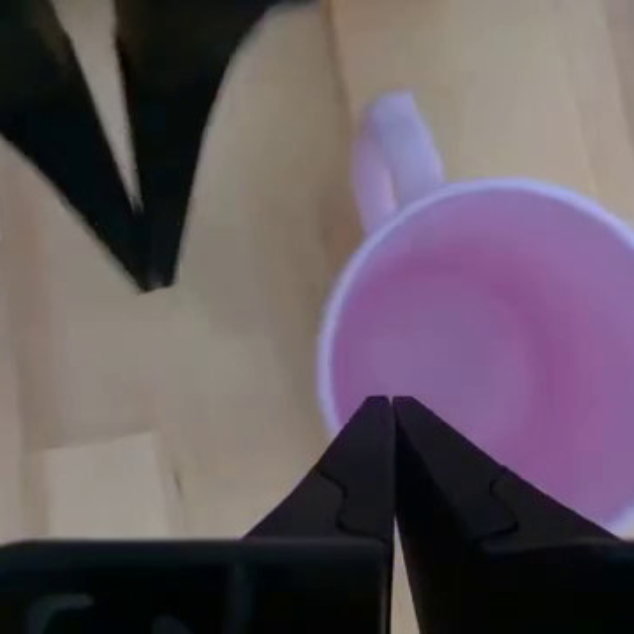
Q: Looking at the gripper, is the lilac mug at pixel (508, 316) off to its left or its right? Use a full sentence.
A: Measured against the claw, the lilac mug at pixel (508, 316) lies right.
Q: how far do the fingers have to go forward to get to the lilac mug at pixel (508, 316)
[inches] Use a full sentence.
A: The forward offset of the lilac mug at pixel (508, 316) from the gripper's fingertips along the tool axis is 3.8 in.
